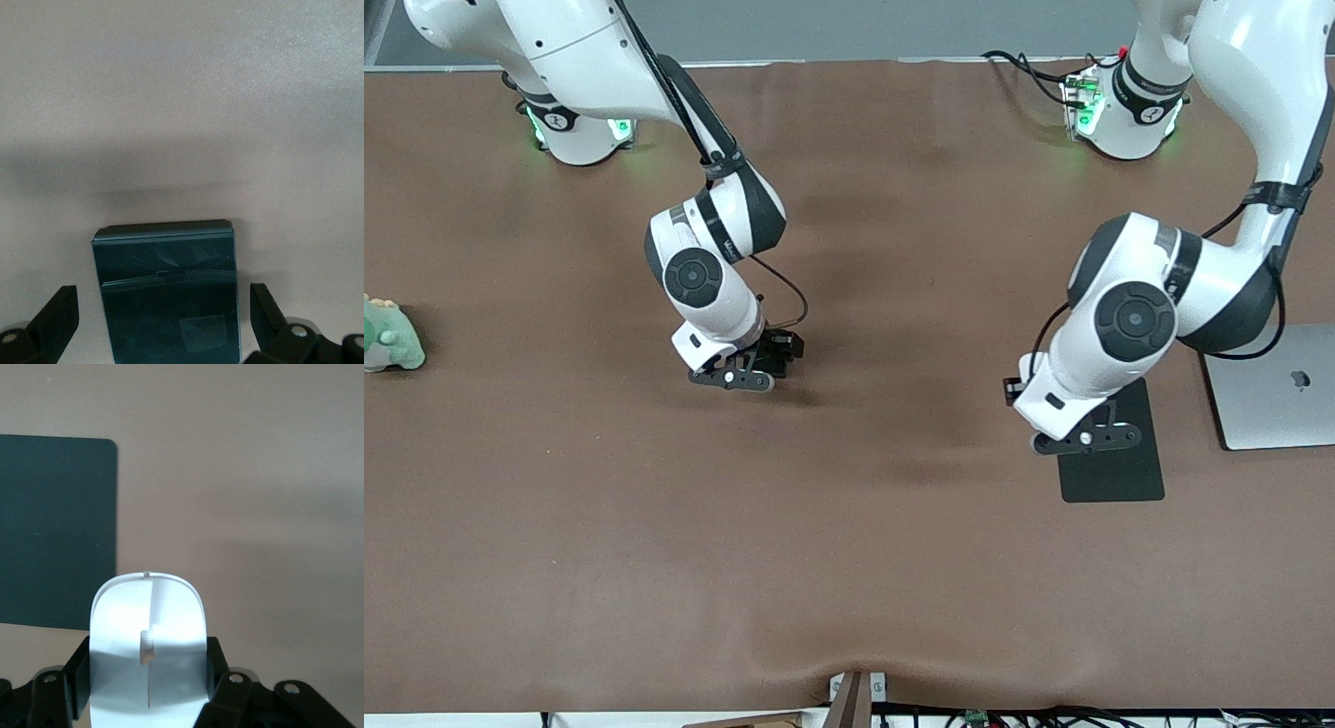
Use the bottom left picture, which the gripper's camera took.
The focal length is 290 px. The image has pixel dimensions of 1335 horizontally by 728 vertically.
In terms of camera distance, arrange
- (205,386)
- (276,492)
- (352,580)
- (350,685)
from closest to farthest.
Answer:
(205,386), (276,492), (352,580), (350,685)

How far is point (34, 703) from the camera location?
0.299ft

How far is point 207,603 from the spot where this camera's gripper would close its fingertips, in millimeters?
166

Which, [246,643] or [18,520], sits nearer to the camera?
[18,520]

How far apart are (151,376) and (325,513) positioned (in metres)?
0.21

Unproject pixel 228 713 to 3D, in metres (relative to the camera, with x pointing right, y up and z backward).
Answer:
(0.014, -0.050, -0.087)

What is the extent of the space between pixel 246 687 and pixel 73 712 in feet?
0.23

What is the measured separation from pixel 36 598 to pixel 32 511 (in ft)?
0.33

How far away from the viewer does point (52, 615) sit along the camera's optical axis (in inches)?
12.93

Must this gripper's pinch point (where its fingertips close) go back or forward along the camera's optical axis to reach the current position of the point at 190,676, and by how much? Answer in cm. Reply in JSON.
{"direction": "back", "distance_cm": 2.7}

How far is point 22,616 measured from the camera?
0.33 m

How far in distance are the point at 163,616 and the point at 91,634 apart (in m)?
0.03

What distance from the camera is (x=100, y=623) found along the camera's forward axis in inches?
5.15

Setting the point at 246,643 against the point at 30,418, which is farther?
the point at 246,643

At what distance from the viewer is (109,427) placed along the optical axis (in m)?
0.28

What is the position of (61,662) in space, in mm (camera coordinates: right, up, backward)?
(-146, -140, -344)

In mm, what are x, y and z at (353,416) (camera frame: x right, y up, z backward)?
(158, 120, -277)

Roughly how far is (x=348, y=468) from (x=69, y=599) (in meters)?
0.32

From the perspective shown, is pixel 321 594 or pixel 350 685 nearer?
pixel 321 594

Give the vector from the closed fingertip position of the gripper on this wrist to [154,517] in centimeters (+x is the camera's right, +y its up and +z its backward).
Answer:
(-1.0, 9.3, -13.8)

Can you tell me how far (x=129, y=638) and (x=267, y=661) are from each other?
0.844 ft

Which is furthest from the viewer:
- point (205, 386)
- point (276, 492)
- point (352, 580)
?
point (352, 580)

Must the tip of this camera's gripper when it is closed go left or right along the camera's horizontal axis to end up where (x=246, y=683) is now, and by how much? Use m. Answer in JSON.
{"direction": "right", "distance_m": 0.042}

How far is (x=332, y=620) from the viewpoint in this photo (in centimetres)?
32.5

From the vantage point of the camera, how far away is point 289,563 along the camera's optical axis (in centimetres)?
31.0

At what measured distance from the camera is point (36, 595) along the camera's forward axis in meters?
0.32

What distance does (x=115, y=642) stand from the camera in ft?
0.43
